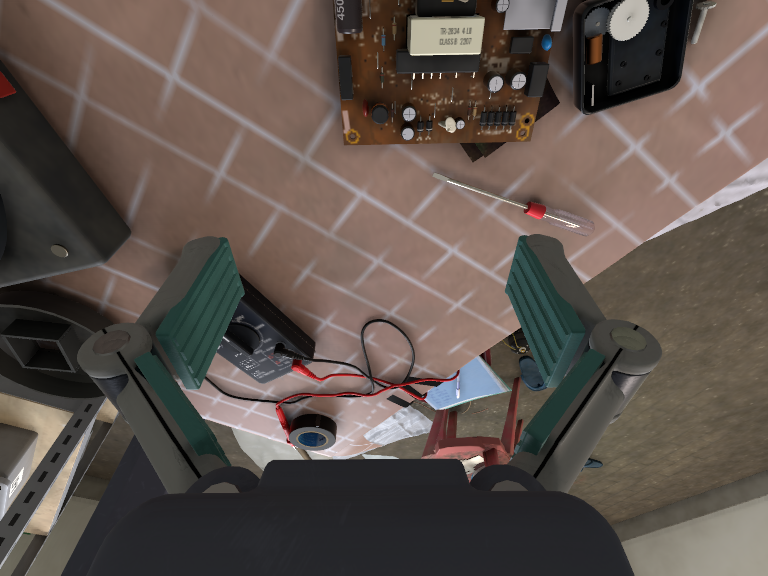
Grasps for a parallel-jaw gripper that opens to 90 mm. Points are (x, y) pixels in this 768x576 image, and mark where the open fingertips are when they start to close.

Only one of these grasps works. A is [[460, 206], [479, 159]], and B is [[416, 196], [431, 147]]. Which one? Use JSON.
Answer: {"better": "A", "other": "slips"}

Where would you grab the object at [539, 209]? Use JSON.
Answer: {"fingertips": [[478, 205], [496, 175]]}

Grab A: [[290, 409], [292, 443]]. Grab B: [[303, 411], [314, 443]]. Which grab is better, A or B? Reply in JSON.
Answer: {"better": "B", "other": "slips"}

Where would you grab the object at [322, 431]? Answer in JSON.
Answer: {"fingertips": [[295, 412], [344, 434]]}

